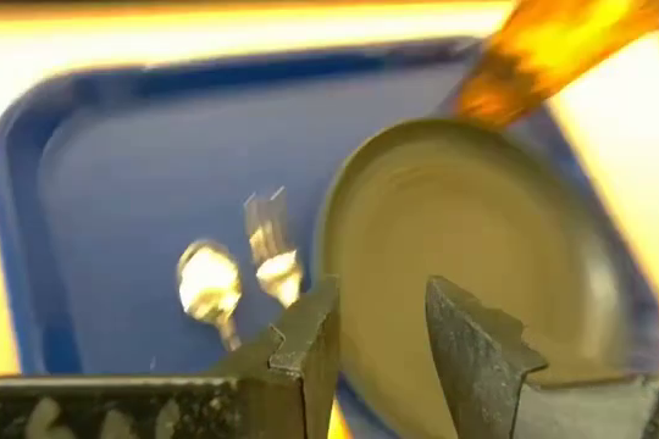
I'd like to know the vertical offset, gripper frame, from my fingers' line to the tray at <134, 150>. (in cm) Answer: 0.9 up
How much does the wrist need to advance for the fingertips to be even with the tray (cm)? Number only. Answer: 18.4
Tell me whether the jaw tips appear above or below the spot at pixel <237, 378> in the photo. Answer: above
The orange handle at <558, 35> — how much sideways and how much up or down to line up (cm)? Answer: 14.1 to the right; 8.6 up
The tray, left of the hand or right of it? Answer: left
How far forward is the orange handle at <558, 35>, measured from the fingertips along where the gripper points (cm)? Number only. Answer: 21.7
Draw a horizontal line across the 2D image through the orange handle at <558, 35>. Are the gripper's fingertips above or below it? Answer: below
